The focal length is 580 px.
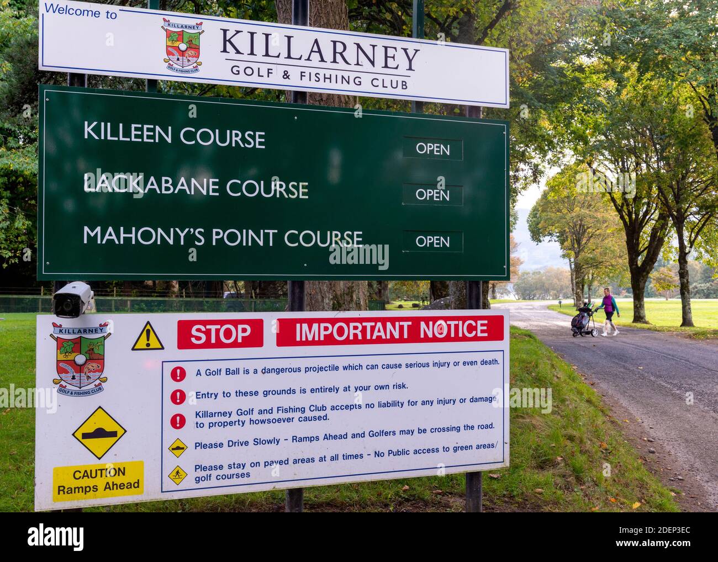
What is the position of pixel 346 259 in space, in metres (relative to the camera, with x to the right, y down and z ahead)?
(-0.09, -0.15, 4.05)

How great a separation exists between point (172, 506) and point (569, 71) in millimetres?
15800

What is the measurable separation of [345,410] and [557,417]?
13.8ft

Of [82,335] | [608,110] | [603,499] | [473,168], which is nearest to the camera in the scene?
[82,335]

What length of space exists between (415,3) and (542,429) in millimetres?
4733

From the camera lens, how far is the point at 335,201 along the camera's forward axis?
404cm

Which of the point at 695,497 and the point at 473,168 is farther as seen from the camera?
the point at 695,497

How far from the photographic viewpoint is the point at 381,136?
414 centimetres

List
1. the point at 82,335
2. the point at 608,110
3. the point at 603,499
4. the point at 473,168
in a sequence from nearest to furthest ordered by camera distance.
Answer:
the point at 82,335, the point at 473,168, the point at 603,499, the point at 608,110

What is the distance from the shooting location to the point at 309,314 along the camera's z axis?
3.88 metres

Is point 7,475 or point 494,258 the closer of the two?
point 494,258

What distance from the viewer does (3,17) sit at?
52.3ft

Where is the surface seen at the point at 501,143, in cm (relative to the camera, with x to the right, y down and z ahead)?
(109, -106, 443)

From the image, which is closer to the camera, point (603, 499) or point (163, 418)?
point (163, 418)

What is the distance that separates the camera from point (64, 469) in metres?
3.52

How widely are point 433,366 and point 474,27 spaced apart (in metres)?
11.1

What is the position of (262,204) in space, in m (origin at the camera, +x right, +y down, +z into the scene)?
(-0.65, -0.52, 3.91)

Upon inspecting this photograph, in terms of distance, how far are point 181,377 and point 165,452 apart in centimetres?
49

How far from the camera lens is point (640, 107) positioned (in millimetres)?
23188

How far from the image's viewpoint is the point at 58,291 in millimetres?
3527

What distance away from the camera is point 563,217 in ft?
143

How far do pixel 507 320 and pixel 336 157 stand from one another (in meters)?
1.75

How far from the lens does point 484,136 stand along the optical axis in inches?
173
